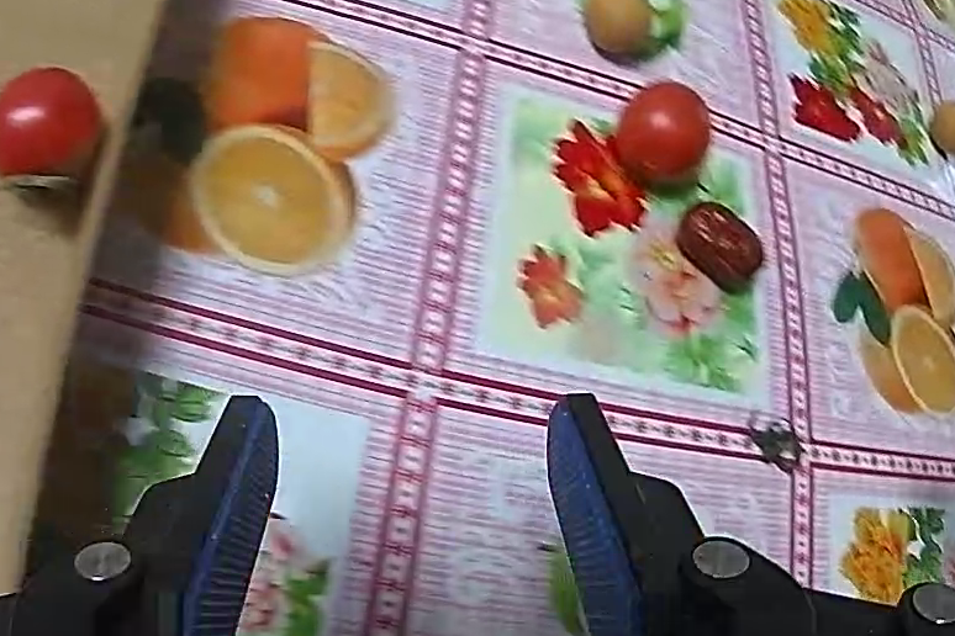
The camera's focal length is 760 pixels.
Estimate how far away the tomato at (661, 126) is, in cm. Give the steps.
Actual span ~ 3.2 cm
Edge pixels: (661, 83), (661, 183)
Span in pixels = 183 - 83 = 100 px
Distance from the camera = focal length * actual span / span in pixels = 760 * 3.2 / 100 = 24.3 cm
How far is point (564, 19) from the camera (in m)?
0.27
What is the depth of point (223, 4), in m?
0.24
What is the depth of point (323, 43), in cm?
24.1
